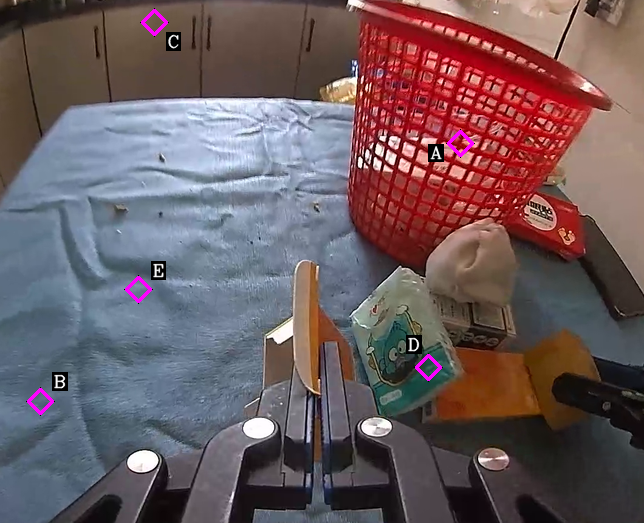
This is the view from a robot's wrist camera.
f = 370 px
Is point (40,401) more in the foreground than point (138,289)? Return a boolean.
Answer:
true
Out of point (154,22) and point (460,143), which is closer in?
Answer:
point (460,143)
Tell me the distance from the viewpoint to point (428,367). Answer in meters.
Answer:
0.183 m
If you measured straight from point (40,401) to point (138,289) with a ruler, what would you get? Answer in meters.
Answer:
0.105 m
